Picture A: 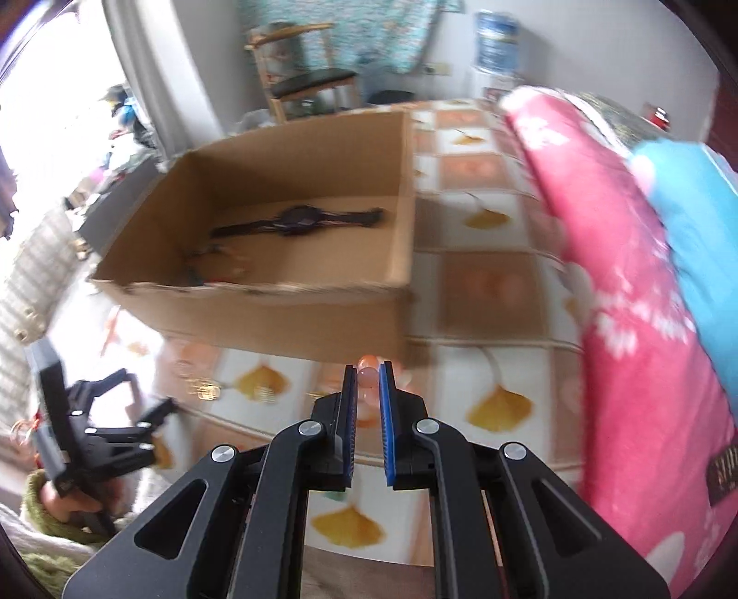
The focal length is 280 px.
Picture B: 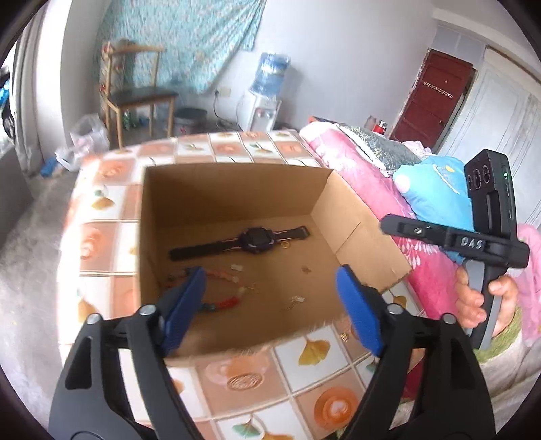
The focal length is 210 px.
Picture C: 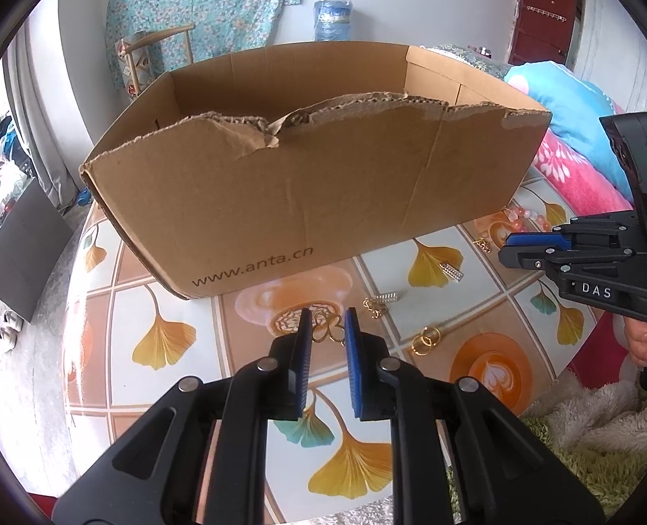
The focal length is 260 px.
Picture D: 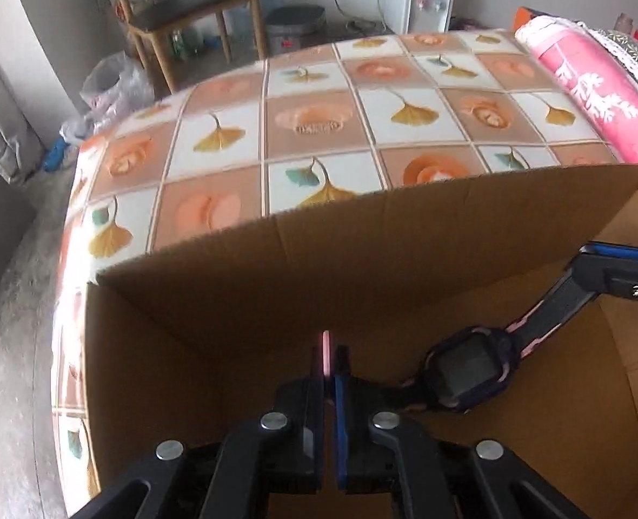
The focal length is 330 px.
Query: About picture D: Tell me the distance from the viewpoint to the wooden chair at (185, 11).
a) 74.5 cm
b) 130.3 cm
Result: a
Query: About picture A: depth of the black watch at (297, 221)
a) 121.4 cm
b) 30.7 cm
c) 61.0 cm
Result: b
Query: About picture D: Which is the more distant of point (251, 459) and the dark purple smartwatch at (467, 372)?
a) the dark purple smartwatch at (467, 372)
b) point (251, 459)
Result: a
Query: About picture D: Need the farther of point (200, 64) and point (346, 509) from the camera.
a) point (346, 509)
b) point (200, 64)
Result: b
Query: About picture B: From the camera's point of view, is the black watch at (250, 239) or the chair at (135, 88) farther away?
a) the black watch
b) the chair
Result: b
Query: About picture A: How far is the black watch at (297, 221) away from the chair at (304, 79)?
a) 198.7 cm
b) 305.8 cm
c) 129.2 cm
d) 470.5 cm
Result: c
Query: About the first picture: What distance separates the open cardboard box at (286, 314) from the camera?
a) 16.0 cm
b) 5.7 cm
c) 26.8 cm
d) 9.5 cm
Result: a
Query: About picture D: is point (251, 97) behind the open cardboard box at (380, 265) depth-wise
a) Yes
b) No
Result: a
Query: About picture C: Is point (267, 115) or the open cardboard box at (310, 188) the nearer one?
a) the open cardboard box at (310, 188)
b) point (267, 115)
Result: a
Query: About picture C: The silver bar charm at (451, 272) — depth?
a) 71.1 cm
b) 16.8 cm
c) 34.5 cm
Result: b
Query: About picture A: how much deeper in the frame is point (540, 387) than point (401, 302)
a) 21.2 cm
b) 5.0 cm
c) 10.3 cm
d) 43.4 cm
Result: b
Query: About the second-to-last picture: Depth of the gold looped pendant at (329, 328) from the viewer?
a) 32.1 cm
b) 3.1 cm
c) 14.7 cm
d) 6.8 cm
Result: c
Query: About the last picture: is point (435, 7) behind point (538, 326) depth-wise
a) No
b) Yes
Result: b
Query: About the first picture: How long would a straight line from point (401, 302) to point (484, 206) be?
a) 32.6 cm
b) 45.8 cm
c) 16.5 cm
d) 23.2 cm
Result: d
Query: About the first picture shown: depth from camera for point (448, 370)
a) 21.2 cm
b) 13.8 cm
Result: a
